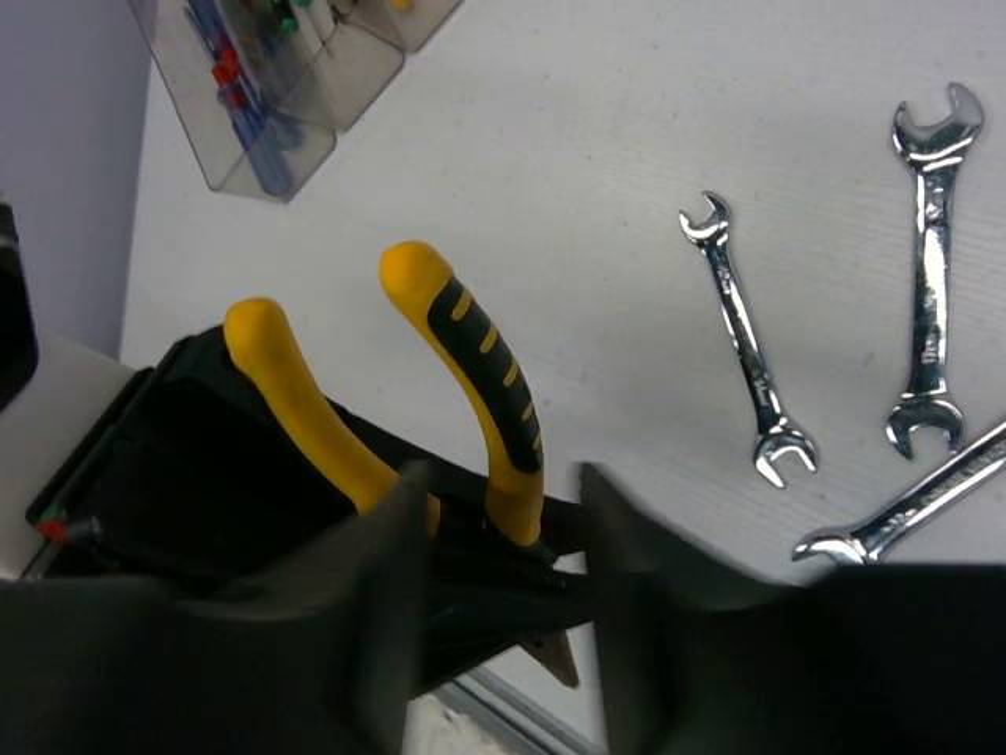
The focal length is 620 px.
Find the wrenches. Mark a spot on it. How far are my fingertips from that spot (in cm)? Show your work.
Where the fingertips would meet: at (502, 479), depth ≈ 14.9 cm
Wrenches: at (747, 346), depth ≈ 30.5 cm
Forward = object depth − fingertip depth = 30.5 − 14.9 = 15.6 cm
Right of the fingertips ≈ 11.9 cm
Down from the fingertips ≈ -4.1 cm
Straight-line distance = √(forward² + right² + down²) = √(15.6² + 11.9² + (-4.1)²) = 20.0 cm
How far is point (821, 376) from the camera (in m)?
0.289
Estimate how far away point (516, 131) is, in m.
0.365
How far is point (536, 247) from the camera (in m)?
0.363
